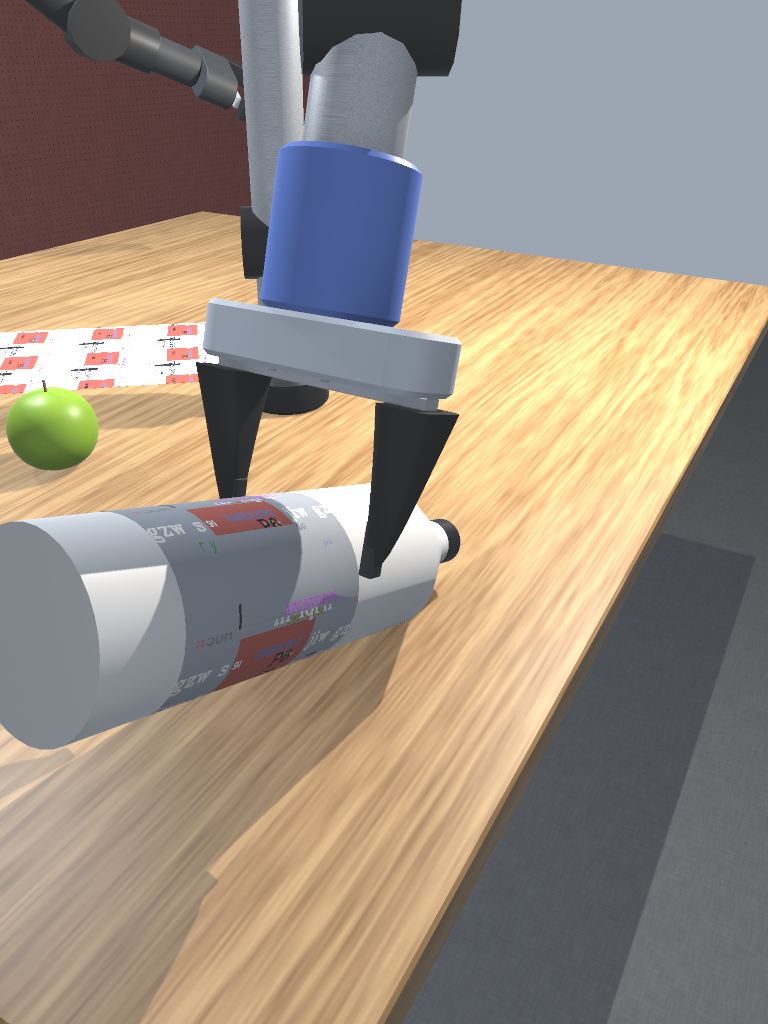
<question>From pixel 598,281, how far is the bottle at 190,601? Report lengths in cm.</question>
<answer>110.5 cm.</answer>
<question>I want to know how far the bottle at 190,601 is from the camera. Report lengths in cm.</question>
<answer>33.2 cm.</answer>
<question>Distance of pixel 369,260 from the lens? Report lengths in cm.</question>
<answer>38.4 cm.</answer>
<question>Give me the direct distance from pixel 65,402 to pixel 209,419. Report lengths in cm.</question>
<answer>28.8 cm.</answer>
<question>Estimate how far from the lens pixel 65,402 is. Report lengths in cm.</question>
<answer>68.8 cm.</answer>
